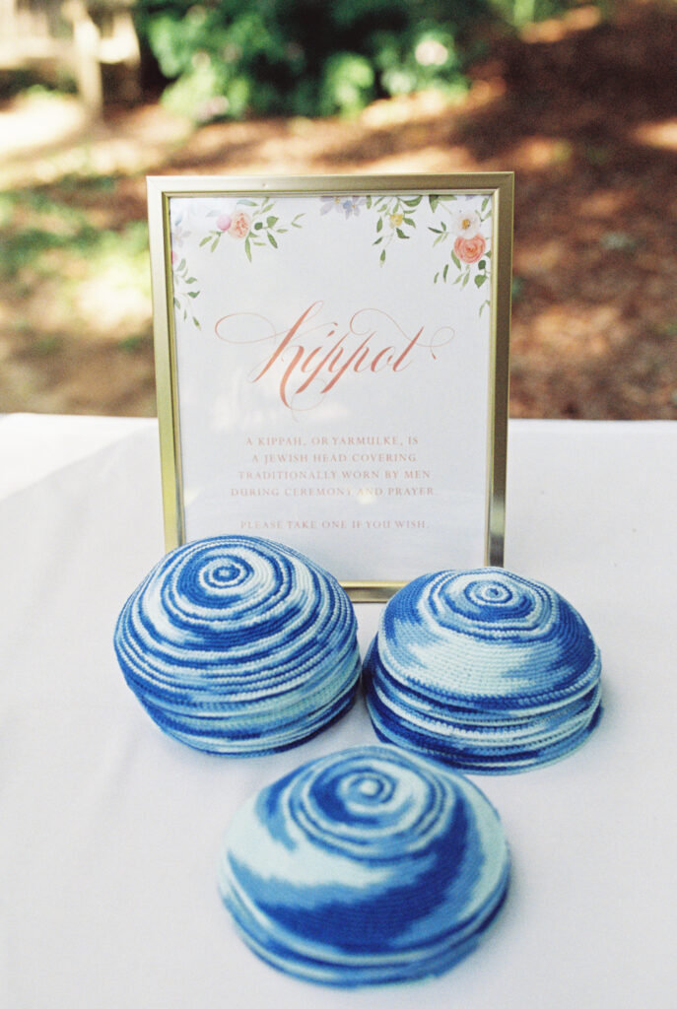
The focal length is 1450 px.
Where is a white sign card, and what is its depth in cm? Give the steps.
Position in the image: (336, 368)
Opposite edges: (285, 179), (390, 591)
Size in the image = √((390 - 285)² + (591 - 179)²) = 425 px
Real size ≈ 27.4 cm
Distance = focal length × real size / size in the image = 1450 × 27.4 / 425 = 93.5 cm
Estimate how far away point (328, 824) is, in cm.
69.8
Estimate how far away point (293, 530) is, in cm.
96.2
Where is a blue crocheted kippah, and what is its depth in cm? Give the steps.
Position in the image: (365, 869)
Opposite edges: (219, 883), (507, 854)
Size in the image = √((507 - 219)² + (883 - 854)²) = 289 px
Real size ≈ 14.0 cm
Distance = focal length × real size / size in the image = 1450 × 14.0 / 289 = 70.2 cm
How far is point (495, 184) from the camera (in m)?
0.903
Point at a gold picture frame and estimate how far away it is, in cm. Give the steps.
Position in the image: (389, 233)
Opposite edges: (151, 259), (507, 360)
Size in the image = √((507 - 151)² + (360 - 259)²) = 370 px
Real size ≈ 23.5 cm
Distance = focal length × real size / size in the image = 1450 × 23.5 / 370 = 92.1 cm
